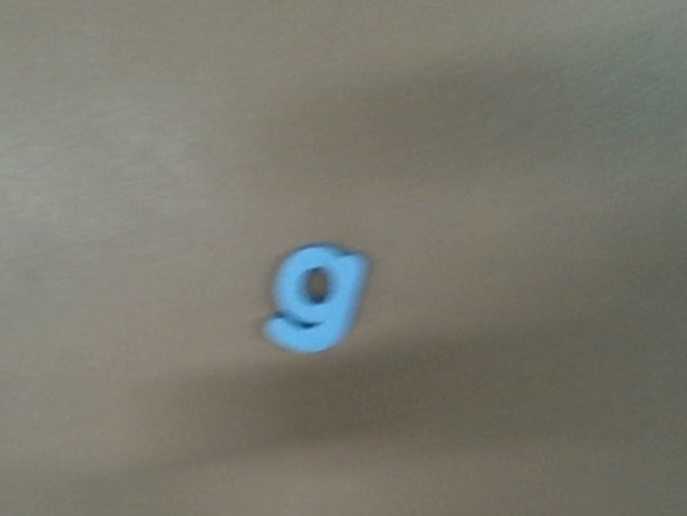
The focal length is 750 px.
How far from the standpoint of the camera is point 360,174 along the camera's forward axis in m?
0.232

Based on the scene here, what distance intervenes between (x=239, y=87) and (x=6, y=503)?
0.159 m

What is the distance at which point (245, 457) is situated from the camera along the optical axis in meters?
0.241

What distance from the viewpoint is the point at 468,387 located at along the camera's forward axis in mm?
242

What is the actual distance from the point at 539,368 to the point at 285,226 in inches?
3.64

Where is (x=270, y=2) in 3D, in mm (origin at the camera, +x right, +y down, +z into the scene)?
(-22, -75, 224)

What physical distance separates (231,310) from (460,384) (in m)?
0.077

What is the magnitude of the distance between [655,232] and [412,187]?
75 mm

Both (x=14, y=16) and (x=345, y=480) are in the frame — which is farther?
(x=345, y=480)

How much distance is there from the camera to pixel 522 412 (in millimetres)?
244

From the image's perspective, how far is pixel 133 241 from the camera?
9.08 inches

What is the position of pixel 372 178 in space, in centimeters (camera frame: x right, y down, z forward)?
(0.8, -2.4, 23.2)

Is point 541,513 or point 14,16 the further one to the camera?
point 541,513

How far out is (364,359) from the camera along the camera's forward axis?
0.785ft

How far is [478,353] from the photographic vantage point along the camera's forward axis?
0.241m

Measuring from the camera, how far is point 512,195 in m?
0.235

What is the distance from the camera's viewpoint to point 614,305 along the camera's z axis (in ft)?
0.792

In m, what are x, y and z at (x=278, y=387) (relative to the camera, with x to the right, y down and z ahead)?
(-0.021, 0.042, 0.239)

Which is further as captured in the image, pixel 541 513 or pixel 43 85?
pixel 541 513

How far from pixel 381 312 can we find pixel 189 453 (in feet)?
0.258

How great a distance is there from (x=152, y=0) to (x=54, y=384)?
12.4cm
